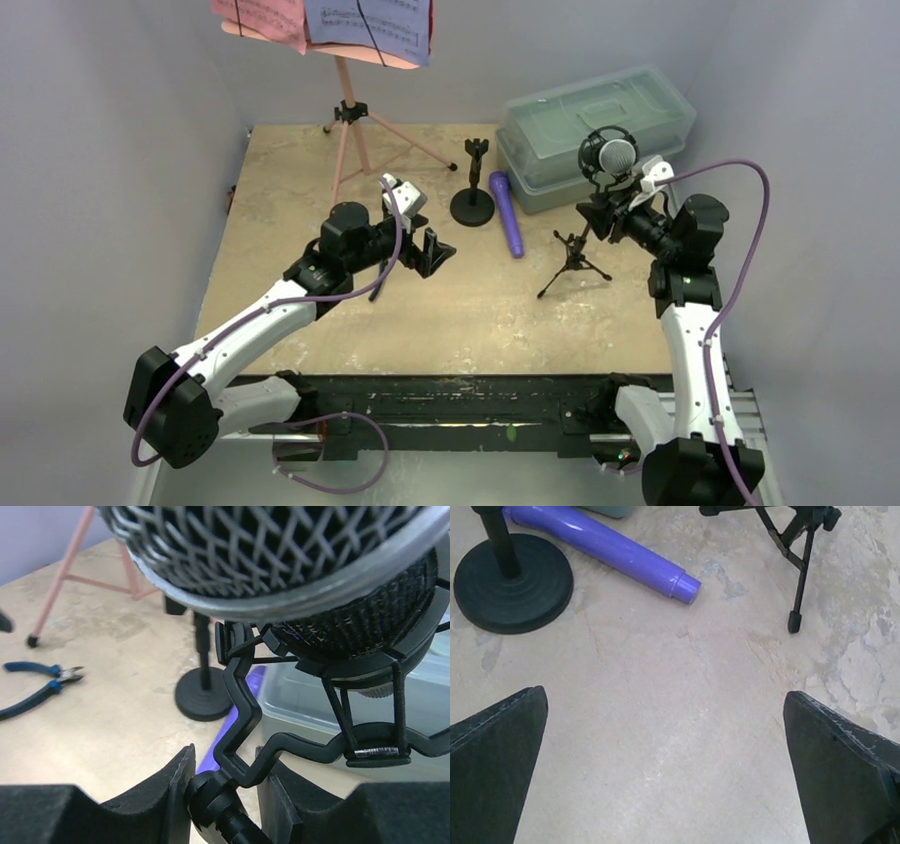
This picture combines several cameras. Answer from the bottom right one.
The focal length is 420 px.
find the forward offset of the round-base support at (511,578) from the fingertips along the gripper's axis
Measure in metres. It's 0.217 metres.
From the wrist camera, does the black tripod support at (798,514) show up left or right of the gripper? Hmm, right.
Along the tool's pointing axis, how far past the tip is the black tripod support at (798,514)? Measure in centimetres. 28.0 centimetres ahead.
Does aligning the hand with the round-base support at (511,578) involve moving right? nope
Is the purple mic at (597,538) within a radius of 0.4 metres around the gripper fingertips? yep
